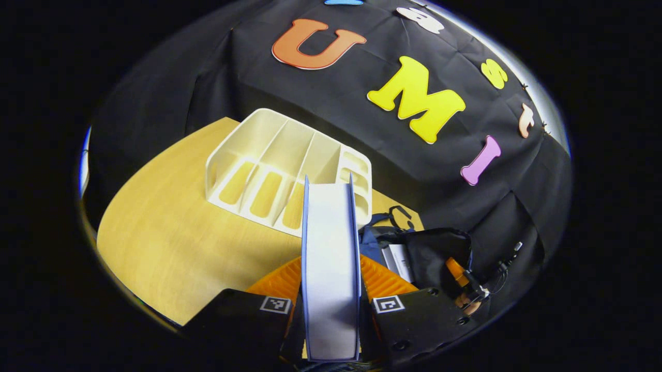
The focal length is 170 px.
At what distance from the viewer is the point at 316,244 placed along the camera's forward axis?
0.113 metres

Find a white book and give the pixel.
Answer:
[396,261]

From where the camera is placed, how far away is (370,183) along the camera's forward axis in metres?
0.420

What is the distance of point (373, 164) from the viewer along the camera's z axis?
66.1 cm

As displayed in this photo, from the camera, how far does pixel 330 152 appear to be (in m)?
0.450

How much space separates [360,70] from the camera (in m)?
0.410

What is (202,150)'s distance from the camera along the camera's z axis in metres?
0.389

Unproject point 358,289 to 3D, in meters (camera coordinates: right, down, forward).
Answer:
(0.018, 0.075, 0.087)

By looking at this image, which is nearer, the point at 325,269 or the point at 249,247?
the point at 325,269

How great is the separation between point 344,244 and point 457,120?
2.303 feet

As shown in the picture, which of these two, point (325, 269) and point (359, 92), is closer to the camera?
point (325, 269)

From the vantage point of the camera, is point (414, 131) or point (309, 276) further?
point (414, 131)

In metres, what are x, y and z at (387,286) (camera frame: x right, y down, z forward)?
(0.036, 0.072, 0.084)

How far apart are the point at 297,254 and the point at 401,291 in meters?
0.304

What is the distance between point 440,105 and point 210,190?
790 millimetres

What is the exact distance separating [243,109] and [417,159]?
2.483 ft

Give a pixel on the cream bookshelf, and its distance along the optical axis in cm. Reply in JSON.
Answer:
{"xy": [280, 166], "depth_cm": 48.1}

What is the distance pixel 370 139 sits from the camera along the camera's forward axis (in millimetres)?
586

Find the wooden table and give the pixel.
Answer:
(170,248)

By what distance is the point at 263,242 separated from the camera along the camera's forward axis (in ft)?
1.048
